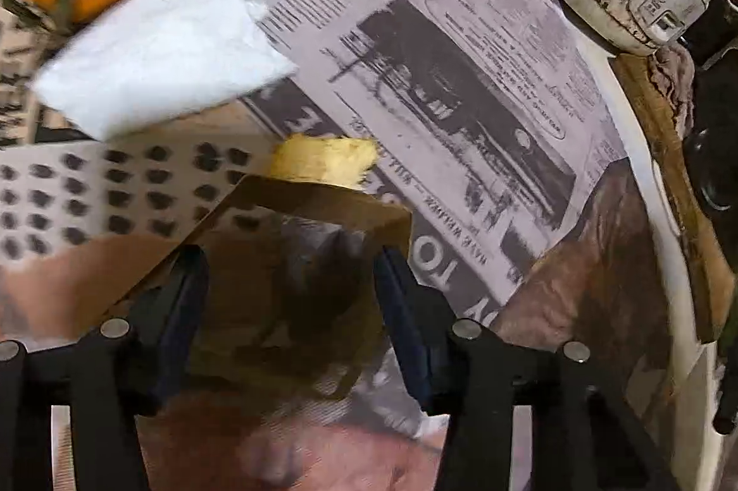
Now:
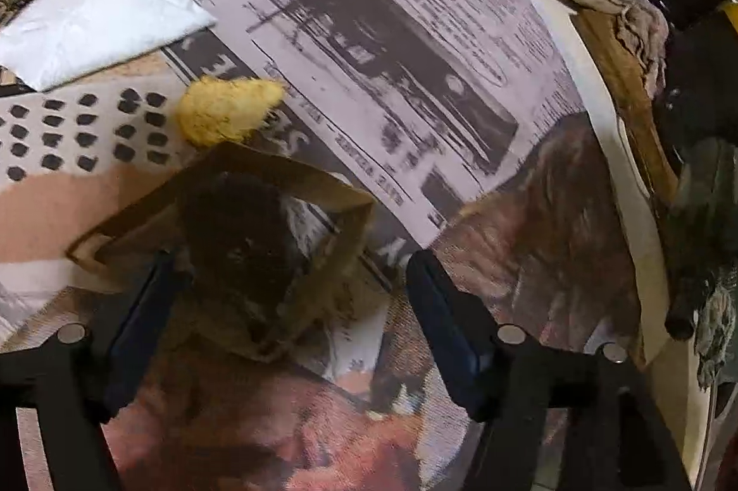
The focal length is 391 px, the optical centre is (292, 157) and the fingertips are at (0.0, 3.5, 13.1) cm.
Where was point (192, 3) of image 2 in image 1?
[269, 47]
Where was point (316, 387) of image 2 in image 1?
[406, 446]
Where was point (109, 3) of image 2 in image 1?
[180, 42]
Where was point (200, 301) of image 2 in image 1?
[288, 362]
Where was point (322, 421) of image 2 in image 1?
[411, 476]
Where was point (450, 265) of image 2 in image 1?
[525, 320]
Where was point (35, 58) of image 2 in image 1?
[93, 100]
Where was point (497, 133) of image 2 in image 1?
[559, 185]
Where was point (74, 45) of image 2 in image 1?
[140, 88]
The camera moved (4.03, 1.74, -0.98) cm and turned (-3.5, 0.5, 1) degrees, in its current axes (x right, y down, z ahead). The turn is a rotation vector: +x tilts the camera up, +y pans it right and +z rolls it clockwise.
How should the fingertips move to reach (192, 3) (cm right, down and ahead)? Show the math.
Same point in image 1: (269, 47)
Lens distortion: too large to triangulate
Estimated depth ~ 19.4 cm
Right of the camera ~ -5.4 cm
Down from the camera ~ -8.3 cm
From the fingertips = (right, down, depth) - fingertips = (-5.4, -8.3, 19.4) - (0.0, 3.5, 13.1) = (-5.4, -11.8, 6.3) cm
Would the fingertips close on that exact spot? no
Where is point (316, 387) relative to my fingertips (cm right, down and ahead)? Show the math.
Same point in image 1: (406, 446)
Lens distortion: too large to triangulate
Estimated depth ~ 14.4 cm
Right of the camera ~ 1.0 cm
Down from the camera ~ 9.7 cm
From the fingertips = (right, down, depth) - fingertips = (1.0, 9.7, 14.4) - (0.0, 3.5, 13.1) = (1.0, 6.2, 1.3) cm
Would the fingertips close on that exact spot? no
